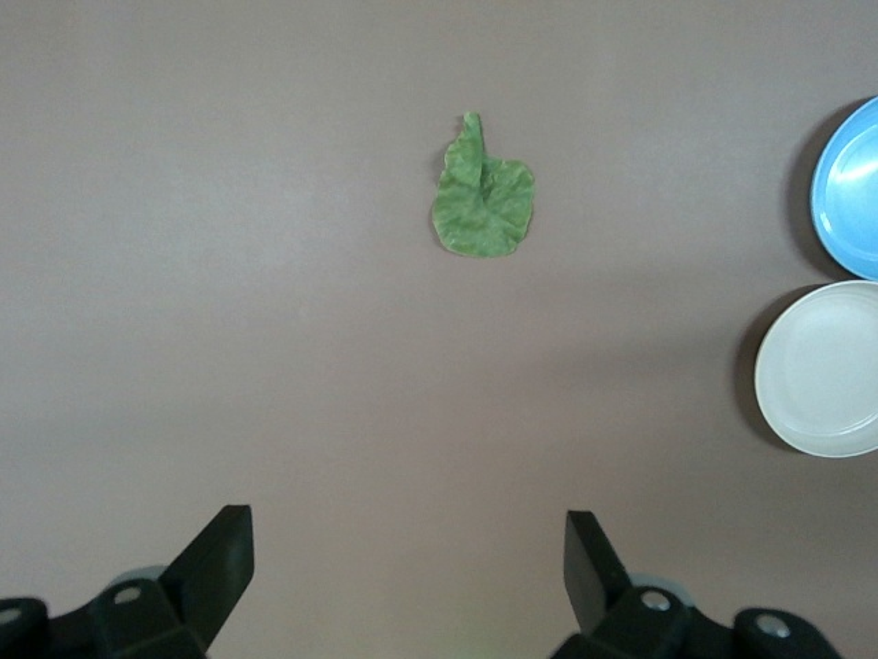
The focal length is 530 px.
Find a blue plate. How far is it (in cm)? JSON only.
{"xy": [845, 175], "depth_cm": 54.7}
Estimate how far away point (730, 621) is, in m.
0.652
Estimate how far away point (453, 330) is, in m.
0.595
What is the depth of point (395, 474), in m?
0.625
